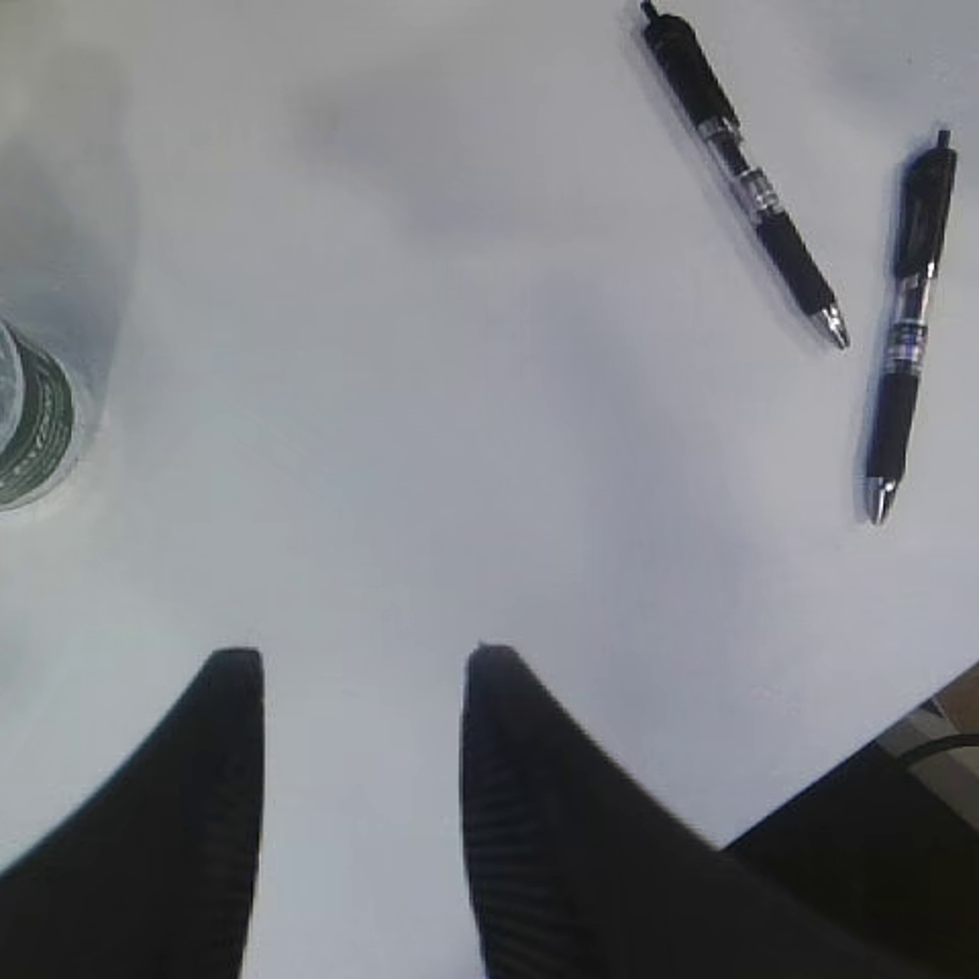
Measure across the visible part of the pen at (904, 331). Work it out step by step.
Real size ≈ 13.9 cm
Edge pixels: (875, 520), (934, 146)
Size in pixels = √((934 − 875)² + (520 − 146)²) = 379 px
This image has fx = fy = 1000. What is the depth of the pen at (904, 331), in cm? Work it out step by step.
Distance from the camera = focal length × real size / size in pixels = 1000 × 13.9 / 379 = 36.7 cm
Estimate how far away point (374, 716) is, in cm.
35.7
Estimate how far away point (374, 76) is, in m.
0.38
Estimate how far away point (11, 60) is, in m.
0.38
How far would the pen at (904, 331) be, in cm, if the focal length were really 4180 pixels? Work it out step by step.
Distance from the camera = focal length × real size / size in pixels = 4180 × 13.9 / 379 = 153.3 cm
